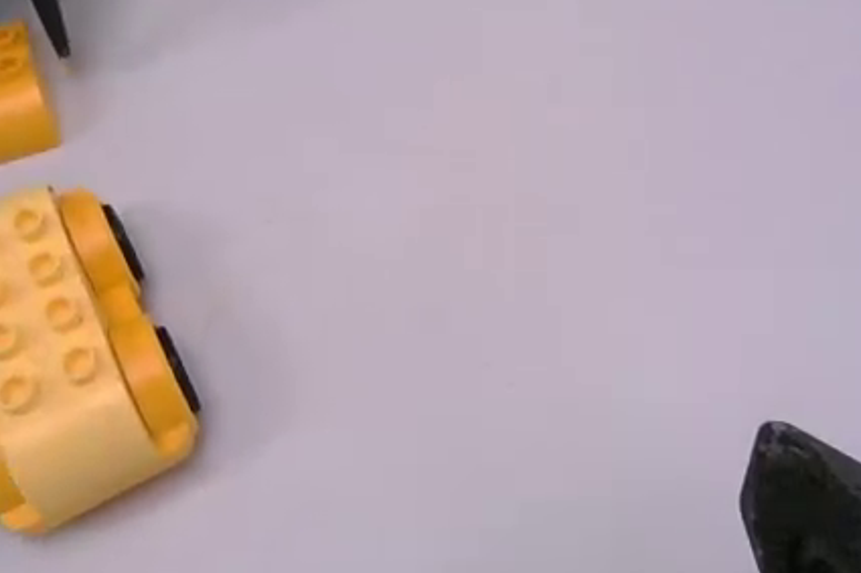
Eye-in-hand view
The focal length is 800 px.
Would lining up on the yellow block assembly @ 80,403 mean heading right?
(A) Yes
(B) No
(B)

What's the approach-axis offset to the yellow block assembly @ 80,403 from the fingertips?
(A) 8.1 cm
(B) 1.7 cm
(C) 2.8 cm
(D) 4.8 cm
(A)

